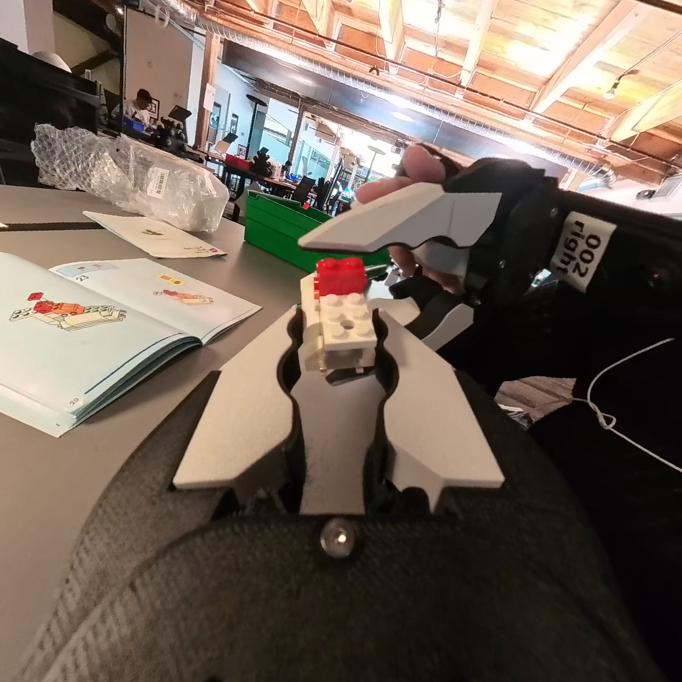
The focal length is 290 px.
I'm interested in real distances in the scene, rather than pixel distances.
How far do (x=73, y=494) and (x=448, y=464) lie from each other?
17.3 cm

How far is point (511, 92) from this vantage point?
4530 mm

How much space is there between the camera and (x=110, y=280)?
0.298 m

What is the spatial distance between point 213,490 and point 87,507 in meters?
0.126

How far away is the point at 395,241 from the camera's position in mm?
122

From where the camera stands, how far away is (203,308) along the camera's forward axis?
1.052ft

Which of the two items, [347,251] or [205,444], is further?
[347,251]

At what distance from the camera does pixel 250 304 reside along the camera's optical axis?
0.378 meters

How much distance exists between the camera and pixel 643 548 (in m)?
0.184

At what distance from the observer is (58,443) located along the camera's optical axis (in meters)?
0.154

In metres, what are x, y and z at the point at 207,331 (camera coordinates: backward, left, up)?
(-0.284, 0.133, 0.009)

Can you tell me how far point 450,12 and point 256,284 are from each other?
5.570 m

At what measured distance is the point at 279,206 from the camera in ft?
1.868

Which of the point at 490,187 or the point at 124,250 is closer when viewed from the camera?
the point at 490,187

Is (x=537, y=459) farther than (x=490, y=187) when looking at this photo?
No

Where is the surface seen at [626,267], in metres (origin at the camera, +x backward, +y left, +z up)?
(-0.144, -0.141, 0.037)

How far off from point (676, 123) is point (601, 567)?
21.417ft

